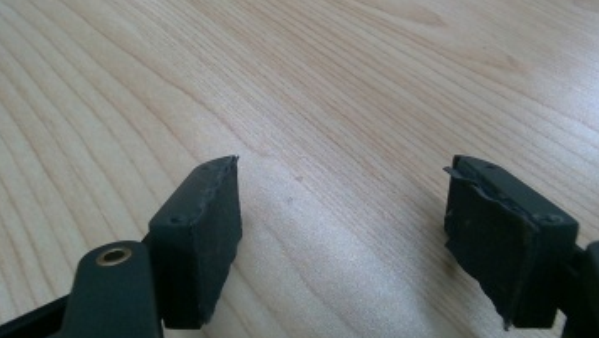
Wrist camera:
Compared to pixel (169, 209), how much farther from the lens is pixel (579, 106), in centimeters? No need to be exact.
Pixel (579, 106) is farther by 6 cm.
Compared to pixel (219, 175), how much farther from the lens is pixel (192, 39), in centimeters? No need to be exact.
Pixel (192, 39) is farther by 7 cm.
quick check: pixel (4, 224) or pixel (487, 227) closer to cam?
It looks like pixel (487, 227) is nearer.
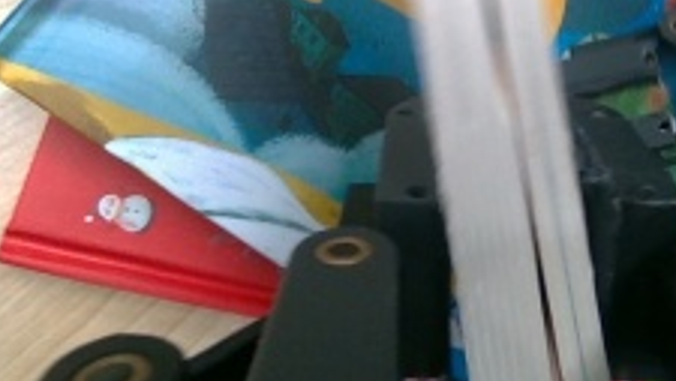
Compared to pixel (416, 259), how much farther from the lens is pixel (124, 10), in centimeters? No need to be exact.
Pixel (124, 10) is farther by 8 cm.
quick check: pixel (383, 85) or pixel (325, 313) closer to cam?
It looks like pixel (325, 313) is nearer.
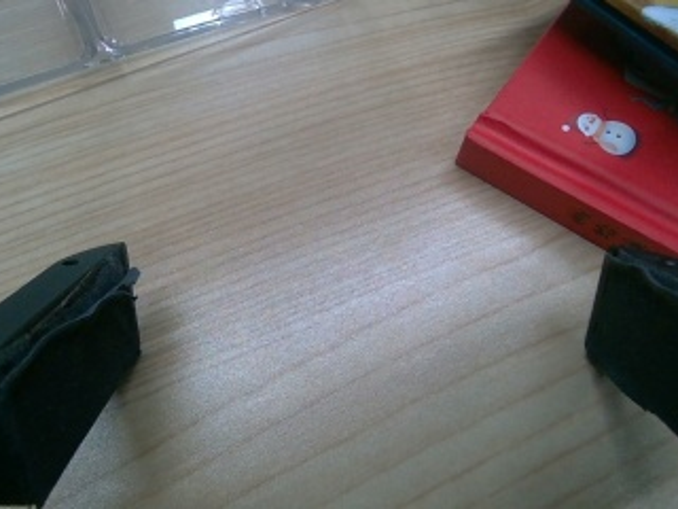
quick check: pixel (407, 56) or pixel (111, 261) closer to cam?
It looks like pixel (111, 261) is nearer.
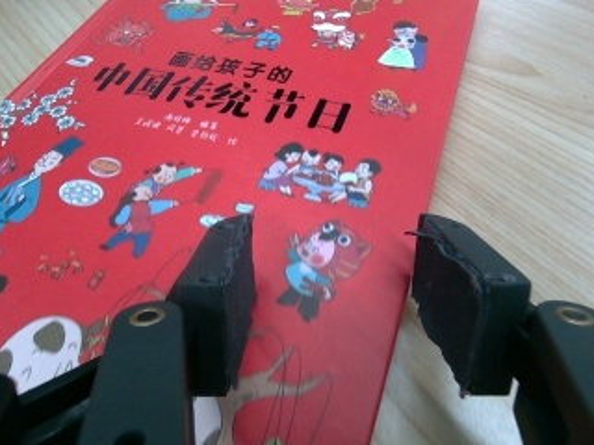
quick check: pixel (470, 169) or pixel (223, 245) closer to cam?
It looks like pixel (223, 245) is nearer.
